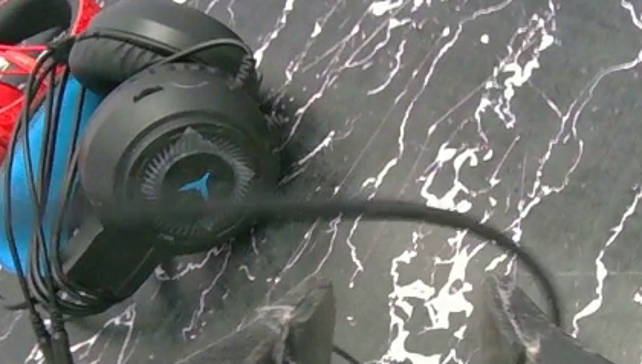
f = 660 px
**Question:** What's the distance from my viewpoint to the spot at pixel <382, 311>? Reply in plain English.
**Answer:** I'd say 325 mm.

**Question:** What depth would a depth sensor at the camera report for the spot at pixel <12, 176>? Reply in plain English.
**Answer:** Depth: 453 mm.

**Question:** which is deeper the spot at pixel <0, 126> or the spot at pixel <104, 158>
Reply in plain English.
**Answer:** The spot at pixel <0, 126>.

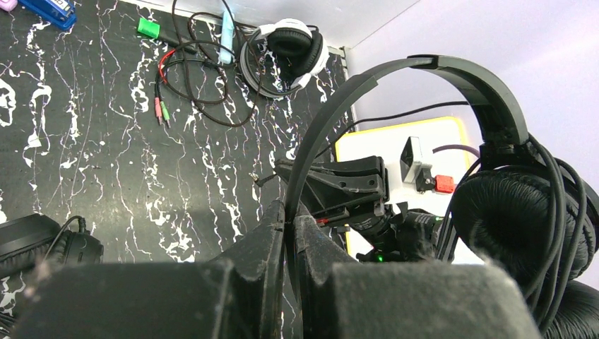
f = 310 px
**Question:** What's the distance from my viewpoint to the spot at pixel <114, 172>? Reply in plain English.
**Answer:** I'd say 465 mm.

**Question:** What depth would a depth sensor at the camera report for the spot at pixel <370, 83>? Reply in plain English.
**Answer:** Depth: 130 mm.

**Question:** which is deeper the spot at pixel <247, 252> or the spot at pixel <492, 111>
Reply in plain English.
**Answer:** The spot at pixel <492, 111>.

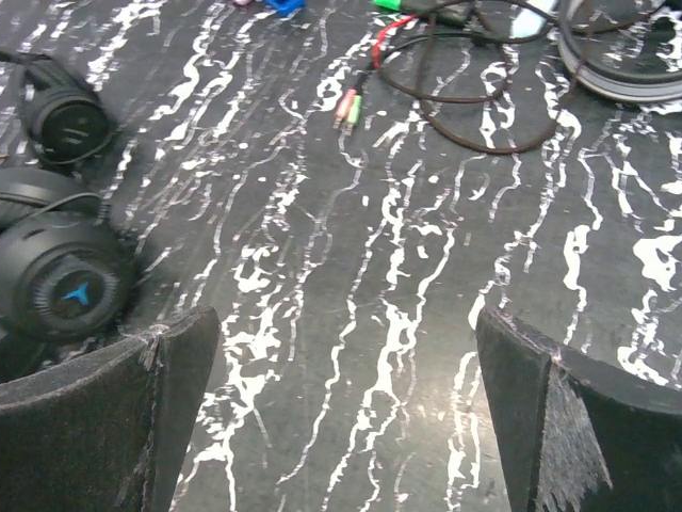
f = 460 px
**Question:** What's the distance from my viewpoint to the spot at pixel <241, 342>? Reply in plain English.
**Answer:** I'd say 361 mm.

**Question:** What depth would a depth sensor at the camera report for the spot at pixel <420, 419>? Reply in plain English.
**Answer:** Depth: 304 mm.

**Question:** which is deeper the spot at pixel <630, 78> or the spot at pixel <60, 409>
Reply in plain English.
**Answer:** The spot at pixel <630, 78>.

